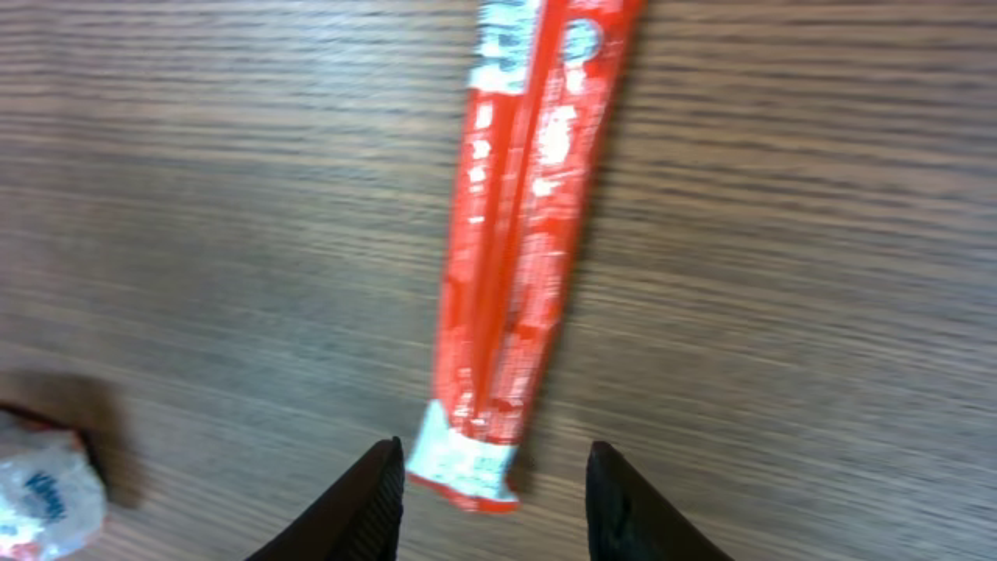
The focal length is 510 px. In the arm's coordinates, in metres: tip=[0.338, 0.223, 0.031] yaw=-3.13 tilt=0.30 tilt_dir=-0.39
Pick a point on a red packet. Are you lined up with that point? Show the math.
Red packet: pixel (552, 49)
Going straight down, the gripper lands at: (531, 378)
Error right in the picture: about 0.002 m
Error up in the picture: about 0.076 m
Picture right, in the arm's axes = (cos(yaw), sin(yaw)) = (cos(-3.13), sin(-3.13)) = (-1.000, -0.012)
Picture up, in the arm's axes = (-sin(yaw), cos(yaw)) = (0.012, -1.000)
Move = error right * picture right + error up * picture up = 0.002 * (-1.000, -0.012) + 0.076 * (0.012, -1.000) = (-0.001, -0.076) m
New position = tip + move = (0.338, 0.223) + (-0.001, -0.076) = (0.337, 0.147) m
Distance to move = sqrt((-0.001)^2 + (-0.076)^2) = 0.076 m
Lined up (within 0.02 m)? 0.076 >= 0.02, so no
